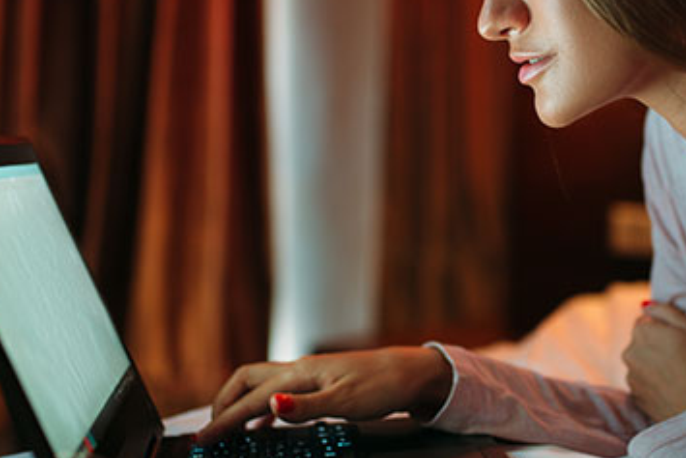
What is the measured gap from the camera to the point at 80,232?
2144 millimetres

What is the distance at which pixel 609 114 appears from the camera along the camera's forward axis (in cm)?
271

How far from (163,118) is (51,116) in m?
0.25

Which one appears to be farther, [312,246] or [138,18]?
[312,246]

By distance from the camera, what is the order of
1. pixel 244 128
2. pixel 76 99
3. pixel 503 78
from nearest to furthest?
pixel 76 99, pixel 244 128, pixel 503 78

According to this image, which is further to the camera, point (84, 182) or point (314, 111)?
point (314, 111)

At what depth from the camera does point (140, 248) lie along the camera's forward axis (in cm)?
224

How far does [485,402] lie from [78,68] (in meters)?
1.46

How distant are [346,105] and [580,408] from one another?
197 centimetres

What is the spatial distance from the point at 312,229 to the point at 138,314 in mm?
786

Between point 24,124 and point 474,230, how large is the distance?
4.92 ft

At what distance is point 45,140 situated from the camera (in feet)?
6.80

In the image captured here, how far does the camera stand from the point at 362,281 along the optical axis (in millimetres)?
3018

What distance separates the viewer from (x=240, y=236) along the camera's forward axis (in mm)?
2565

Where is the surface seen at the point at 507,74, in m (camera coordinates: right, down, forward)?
(0.53, -0.50, 3.00)

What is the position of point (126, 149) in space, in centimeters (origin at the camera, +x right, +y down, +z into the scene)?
(-49, -18, 223)

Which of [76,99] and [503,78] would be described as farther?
[503,78]

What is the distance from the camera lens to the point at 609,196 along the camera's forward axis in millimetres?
2745

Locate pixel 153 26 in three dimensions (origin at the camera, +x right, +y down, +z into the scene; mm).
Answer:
(-434, -469, 2214)

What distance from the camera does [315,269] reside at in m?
2.95

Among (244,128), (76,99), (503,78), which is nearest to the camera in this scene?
(76,99)

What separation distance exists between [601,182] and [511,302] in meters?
0.54

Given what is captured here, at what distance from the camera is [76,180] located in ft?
6.99
